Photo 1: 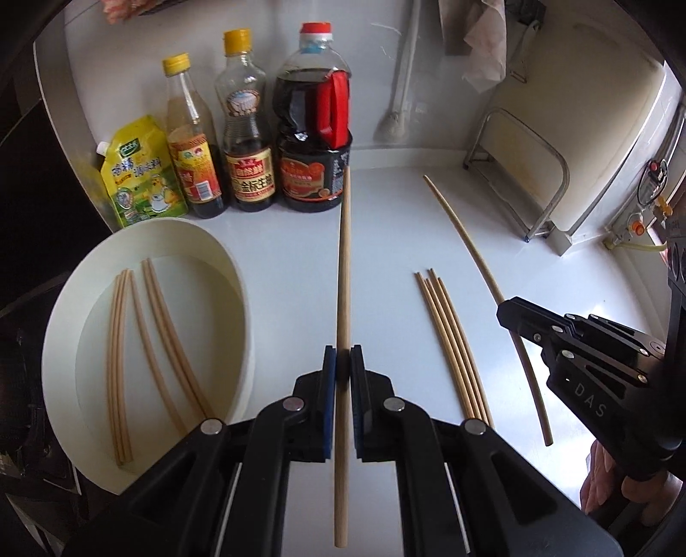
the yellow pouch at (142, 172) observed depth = 27.9 cm
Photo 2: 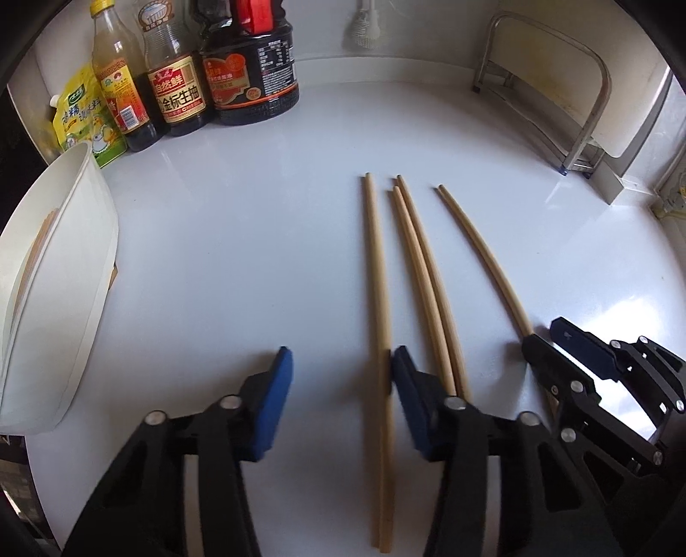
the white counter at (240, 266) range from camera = 15.1 cm
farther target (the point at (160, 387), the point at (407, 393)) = The point at (160, 387)
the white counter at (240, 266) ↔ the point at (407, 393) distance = 11.7 cm
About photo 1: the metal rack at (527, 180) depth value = 34.2 cm
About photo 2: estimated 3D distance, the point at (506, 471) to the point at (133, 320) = 20.9 cm
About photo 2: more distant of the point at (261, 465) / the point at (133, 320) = The point at (133, 320)
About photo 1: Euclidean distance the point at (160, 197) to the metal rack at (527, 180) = 59.6 cm
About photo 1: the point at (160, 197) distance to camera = 31.0 cm
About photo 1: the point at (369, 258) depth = 33.0 cm
